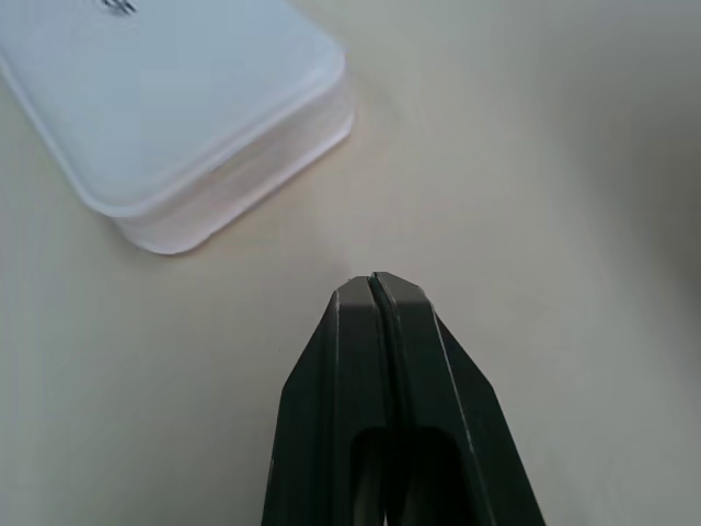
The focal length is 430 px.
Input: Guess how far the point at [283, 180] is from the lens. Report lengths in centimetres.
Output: It's 13.9 centimetres away.
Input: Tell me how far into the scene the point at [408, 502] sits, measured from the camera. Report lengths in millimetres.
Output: Close to 60 millimetres.
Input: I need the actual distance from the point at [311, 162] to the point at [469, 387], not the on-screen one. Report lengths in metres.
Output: The distance is about 0.104 metres.
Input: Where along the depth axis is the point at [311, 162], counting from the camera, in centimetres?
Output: I'd estimate 14.6 centimetres.
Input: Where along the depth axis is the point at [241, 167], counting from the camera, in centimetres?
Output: 12.1 centimetres, roughly.
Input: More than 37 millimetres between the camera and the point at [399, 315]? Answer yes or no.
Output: Yes
